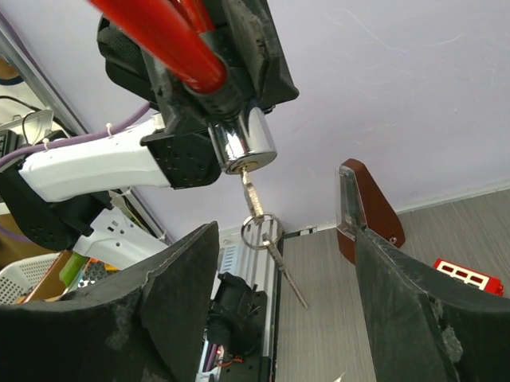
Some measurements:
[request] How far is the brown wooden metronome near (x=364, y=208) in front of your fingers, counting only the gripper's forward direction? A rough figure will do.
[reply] Around 0.26 m forward.
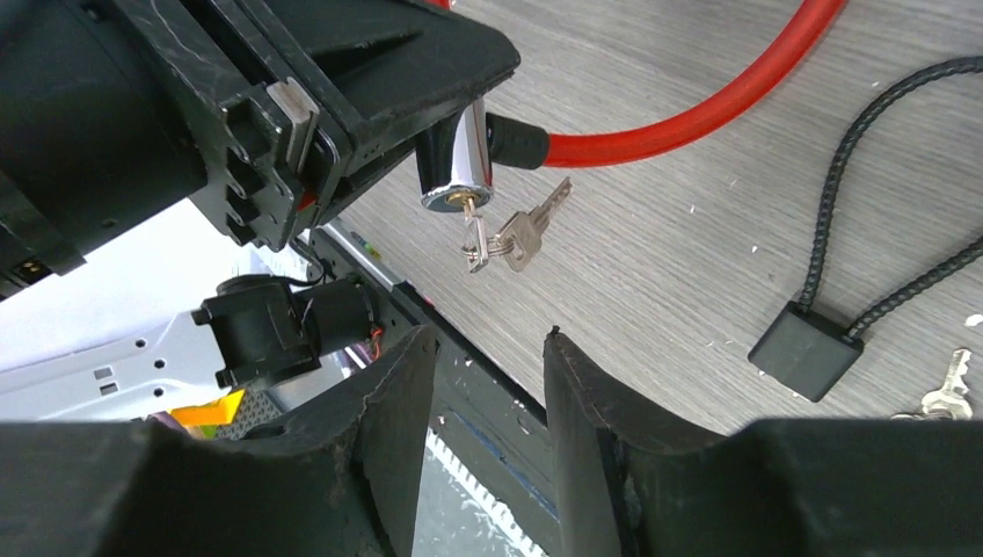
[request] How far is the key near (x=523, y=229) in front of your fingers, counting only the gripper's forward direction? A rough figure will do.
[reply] Around 0.04 m forward.
